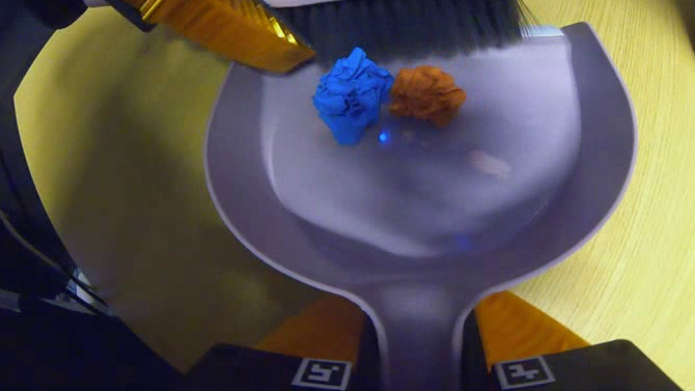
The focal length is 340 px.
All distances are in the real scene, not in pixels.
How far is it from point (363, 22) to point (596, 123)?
0.445ft

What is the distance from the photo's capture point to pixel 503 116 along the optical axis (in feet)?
0.496

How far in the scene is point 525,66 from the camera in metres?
0.148

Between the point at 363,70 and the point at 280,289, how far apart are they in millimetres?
143

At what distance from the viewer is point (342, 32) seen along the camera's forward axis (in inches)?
6.19

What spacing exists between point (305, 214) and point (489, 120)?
110 mm

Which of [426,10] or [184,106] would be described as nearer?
[426,10]

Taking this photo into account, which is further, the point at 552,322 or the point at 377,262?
the point at 377,262

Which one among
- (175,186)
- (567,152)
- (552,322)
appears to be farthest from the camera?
(175,186)

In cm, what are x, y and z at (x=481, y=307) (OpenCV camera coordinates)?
(4.6, 5.0, 11.0)

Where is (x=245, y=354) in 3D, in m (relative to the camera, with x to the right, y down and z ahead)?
(-0.032, 0.053, 0.084)

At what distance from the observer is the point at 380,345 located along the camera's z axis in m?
0.099

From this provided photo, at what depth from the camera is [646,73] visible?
13.0 cm

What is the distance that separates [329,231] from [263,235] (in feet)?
0.116

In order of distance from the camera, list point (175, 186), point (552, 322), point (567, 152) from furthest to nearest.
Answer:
point (175, 186), point (567, 152), point (552, 322)

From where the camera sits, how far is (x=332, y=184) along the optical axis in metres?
0.173

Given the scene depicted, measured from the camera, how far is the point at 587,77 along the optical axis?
0.416 ft

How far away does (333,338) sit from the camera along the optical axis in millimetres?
103

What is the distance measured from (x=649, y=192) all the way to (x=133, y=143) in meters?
0.364

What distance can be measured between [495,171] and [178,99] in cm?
23.2

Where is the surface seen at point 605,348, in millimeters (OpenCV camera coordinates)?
(65, 54, 62)

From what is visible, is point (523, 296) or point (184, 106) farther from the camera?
point (184, 106)

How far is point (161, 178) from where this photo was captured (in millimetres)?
220
